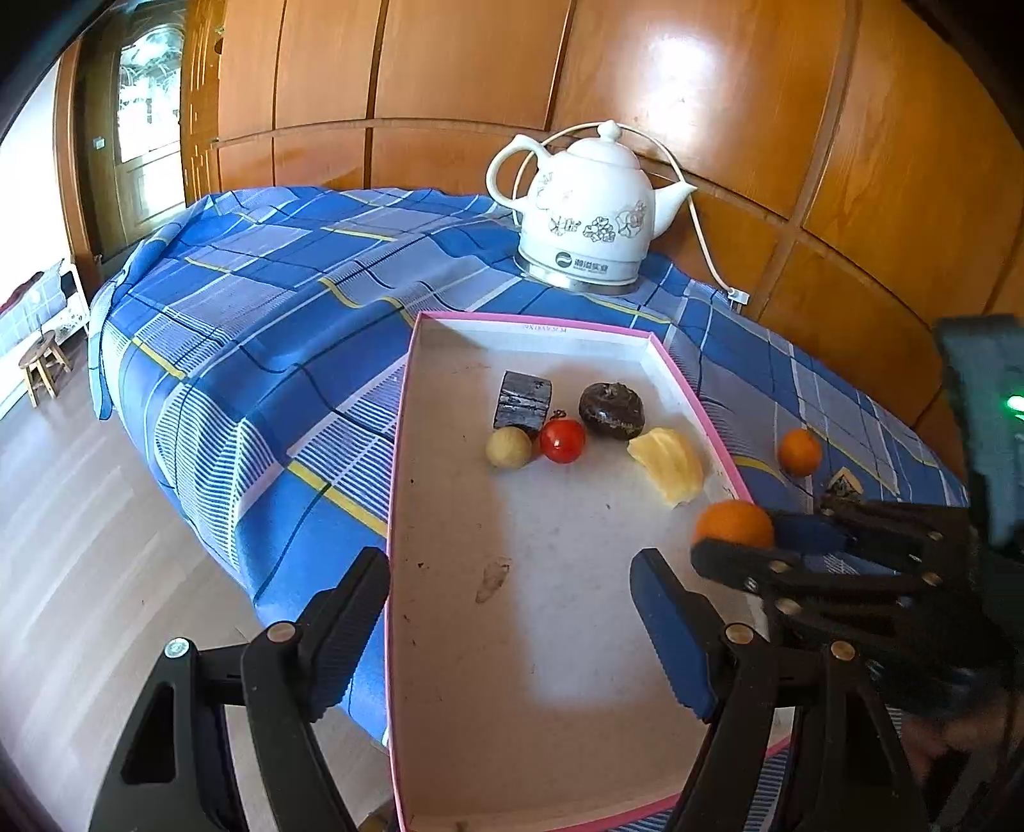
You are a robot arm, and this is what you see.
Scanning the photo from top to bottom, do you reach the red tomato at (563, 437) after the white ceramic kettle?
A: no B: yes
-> B
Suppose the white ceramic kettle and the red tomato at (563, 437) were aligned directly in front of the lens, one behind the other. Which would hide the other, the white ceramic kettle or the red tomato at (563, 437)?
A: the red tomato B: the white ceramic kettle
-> A
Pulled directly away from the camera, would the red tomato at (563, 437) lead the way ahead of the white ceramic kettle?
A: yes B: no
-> B
